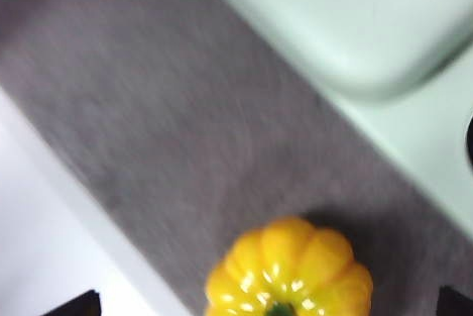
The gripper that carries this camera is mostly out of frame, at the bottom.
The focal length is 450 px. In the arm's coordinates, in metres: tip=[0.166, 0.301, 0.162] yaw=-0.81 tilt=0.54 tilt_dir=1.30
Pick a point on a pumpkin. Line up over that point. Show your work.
Pumpkin: pixel (289, 302)
Going straight down, the gripper lands at: (327, 274)
Offset right in the image ≈ -0.017 m
Offset up in the image ≈ -0.013 m
Image right, in the arm's axes = (cos(yaw), sin(yaw)) = (cos(-0.81), sin(-0.81)) = (0.689, -0.724)
Image up, in the arm's axes = (-sin(yaw), cos(yaw)) = (0.724, 0.689)
Move = offset right × image right + offset up × image up = -0.017 × (0.689, -0.724) + (-0.013) × (0.724, 0.689) = (-0.021, 0.003) m
Target = tip + move = (0.166, 0.301) + (-0.021, 0.003) = (0.145, 0.304) m
Distance to move = √((-0.021)² + 0.003²) = 0.021 m
Lined up to begin with (within 0.02 m)? 0.021 ≥ 0.02, so no
